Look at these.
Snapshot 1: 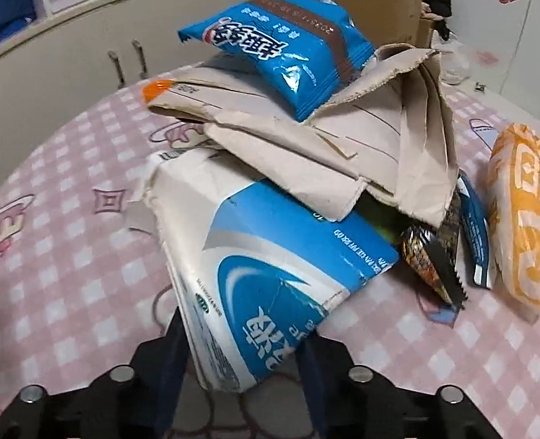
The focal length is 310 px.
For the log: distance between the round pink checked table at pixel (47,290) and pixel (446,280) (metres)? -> 0.206 m
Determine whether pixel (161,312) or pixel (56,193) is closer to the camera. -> pixel (161,312)
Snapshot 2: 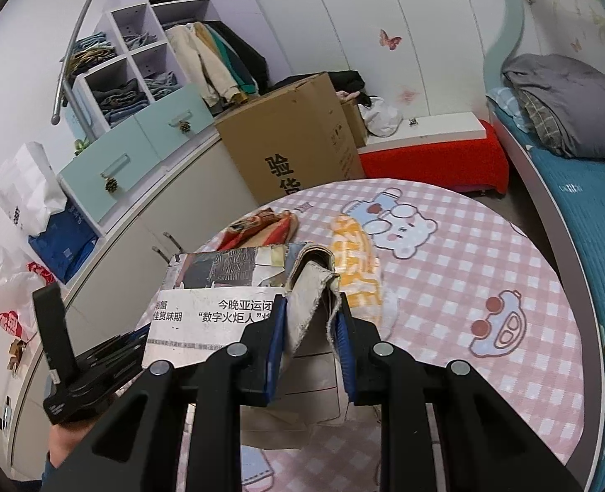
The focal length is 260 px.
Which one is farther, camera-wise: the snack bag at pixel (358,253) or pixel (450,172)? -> pixel (450,172)
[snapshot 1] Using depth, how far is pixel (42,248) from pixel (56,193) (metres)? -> 0.051 m
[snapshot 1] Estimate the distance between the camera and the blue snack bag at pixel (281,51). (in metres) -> 0.126 m
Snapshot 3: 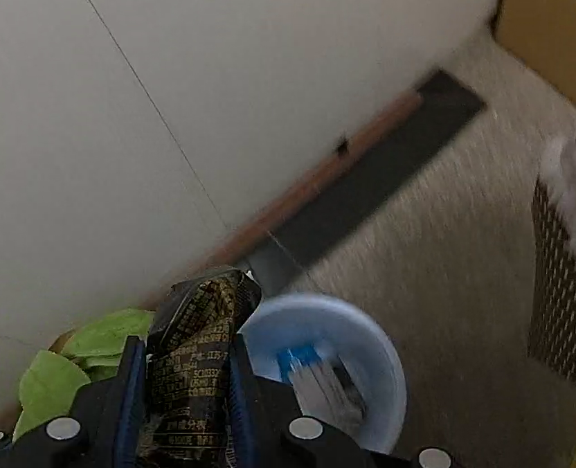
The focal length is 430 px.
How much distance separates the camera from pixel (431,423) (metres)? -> 0.688 m
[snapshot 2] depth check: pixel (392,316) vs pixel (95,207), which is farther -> pixel (95,207)
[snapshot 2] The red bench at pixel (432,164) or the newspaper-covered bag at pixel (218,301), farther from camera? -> the red bench
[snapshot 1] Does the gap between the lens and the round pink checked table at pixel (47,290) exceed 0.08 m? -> yep
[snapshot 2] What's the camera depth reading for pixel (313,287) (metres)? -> 0.104 m
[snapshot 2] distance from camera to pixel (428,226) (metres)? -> 0.265 m
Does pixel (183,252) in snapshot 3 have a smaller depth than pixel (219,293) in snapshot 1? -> nope
